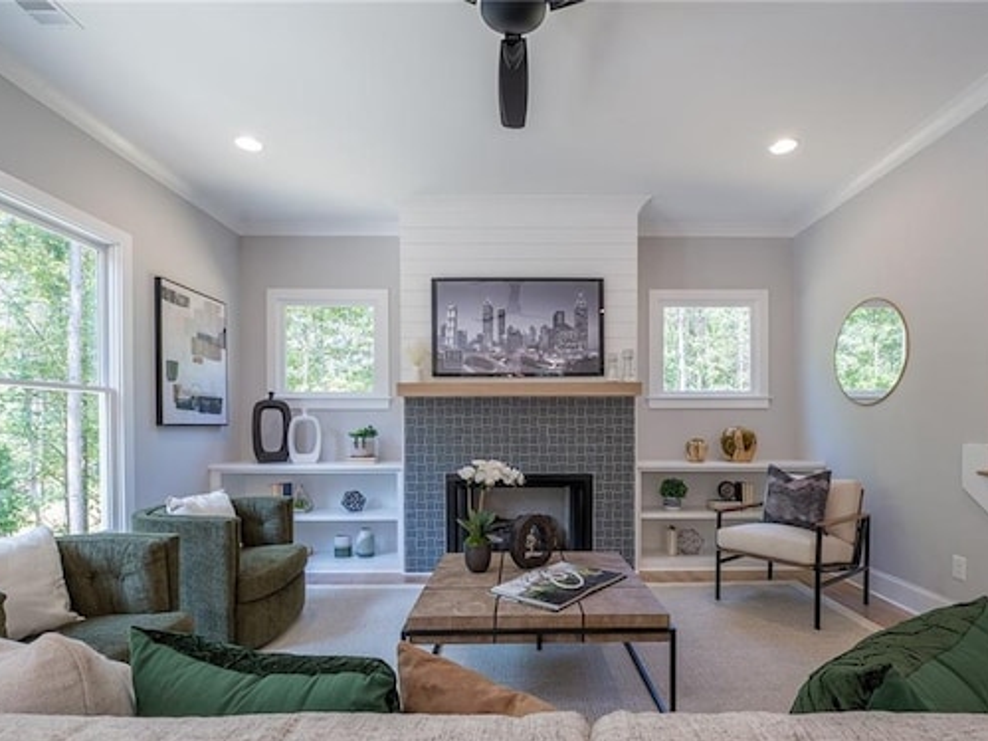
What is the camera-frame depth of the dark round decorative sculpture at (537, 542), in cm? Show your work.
Opposite edges: (532, 514), (532, 569)
Actual size parallel to the image plane ≈ 27.6 cm
Size in the image = 569 - 514 = 55 px
Focal length ≈ 530 px
Depth = focal length * actual size / size in the image = 530 * 27.6 / 55 = 266.0 cm
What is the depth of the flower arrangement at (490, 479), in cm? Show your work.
Opposite edges: (470, 508), (523, 474)
Actual size parallel to the image plane ≈ 32.2 cm
Size in the image = sqrt((523 - 470)^2 + (508 - 474)^2) = 63 px
Depth = focal length * actual size / size in the image = 530 * 32.2 / 63 = 270.9 cm
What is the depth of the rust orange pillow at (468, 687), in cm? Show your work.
Opposite edges: (398, 643), (554, 710)
Actual size parallel to the image plane ≈ 26.9 cm
Size in the image = sqrt((554 - 398)^2 + (710 - 643)^2) = 170 px
Depth = focal length * actual size / size in the image = 530 * 26.9 / 170 = 83.9 cm
